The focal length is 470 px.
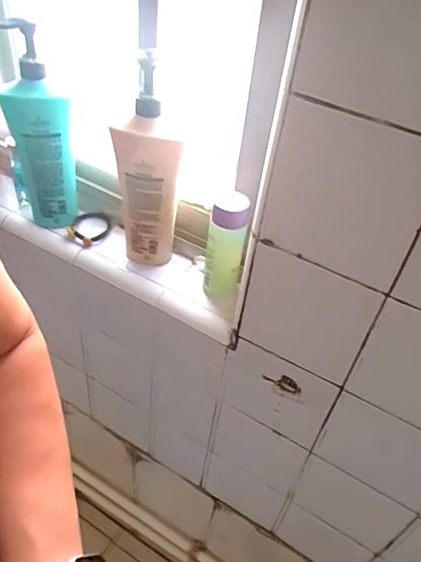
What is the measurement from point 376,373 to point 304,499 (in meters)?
0.318

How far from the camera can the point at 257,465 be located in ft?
2.440

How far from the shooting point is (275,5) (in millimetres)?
443

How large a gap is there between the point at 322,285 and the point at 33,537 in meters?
0.339

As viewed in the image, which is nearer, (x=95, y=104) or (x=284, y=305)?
(x=284, y=305)

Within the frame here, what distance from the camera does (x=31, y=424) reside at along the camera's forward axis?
1.153ft

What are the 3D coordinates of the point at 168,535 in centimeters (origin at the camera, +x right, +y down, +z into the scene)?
(-9.7, 58.2, 105.8)

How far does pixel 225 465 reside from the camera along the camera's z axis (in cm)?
78.9

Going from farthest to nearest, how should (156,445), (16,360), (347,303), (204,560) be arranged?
(204,560) > (156,445) > (347,303) > (16,360)

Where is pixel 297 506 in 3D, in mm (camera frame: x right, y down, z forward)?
(140, 362, 745)

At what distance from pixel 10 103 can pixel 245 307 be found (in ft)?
1.300

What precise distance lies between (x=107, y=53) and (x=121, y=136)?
130mm

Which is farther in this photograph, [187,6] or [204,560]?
[204,560]

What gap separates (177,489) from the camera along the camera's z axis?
1024 mm

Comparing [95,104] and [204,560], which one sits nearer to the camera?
[95,104]

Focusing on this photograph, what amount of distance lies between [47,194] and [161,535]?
81.3 centimetres

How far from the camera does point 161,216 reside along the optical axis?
25.22 inches

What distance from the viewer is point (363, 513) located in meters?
0.667

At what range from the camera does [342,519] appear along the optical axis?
70.3cm

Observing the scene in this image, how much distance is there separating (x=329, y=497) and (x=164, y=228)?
1.515 ft

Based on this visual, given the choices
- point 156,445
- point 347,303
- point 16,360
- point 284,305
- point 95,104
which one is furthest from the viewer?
point 156,445

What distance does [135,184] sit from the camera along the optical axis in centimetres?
59.3

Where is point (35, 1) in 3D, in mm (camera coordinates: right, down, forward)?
(-232, -368, 636)
